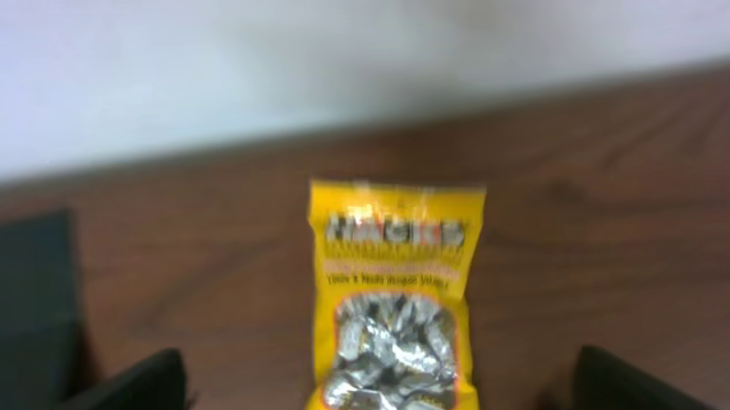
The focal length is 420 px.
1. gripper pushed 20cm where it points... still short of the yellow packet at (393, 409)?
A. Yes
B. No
B.
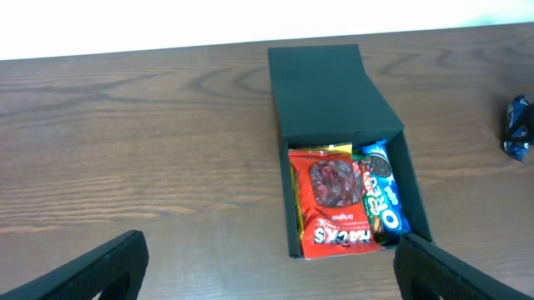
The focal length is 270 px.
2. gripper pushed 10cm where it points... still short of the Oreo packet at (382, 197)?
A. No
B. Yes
B.
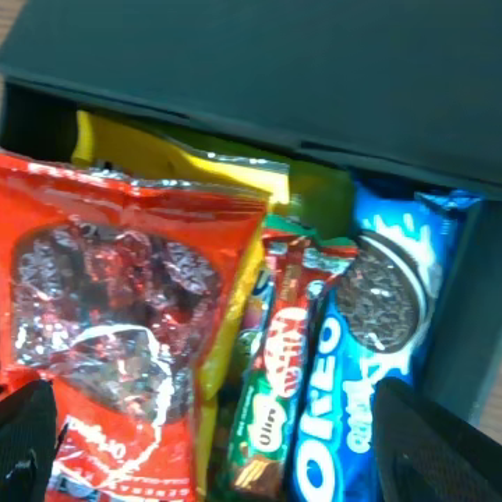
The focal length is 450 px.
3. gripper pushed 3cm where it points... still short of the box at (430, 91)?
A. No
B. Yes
B.
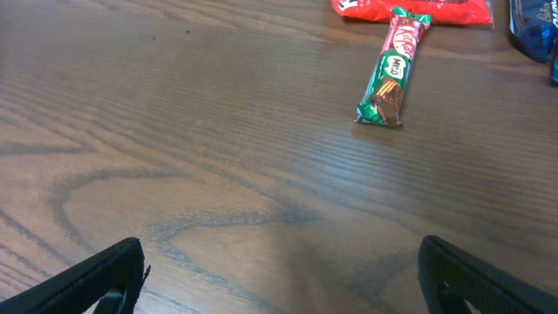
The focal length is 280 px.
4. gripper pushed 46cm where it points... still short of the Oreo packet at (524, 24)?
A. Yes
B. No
B.
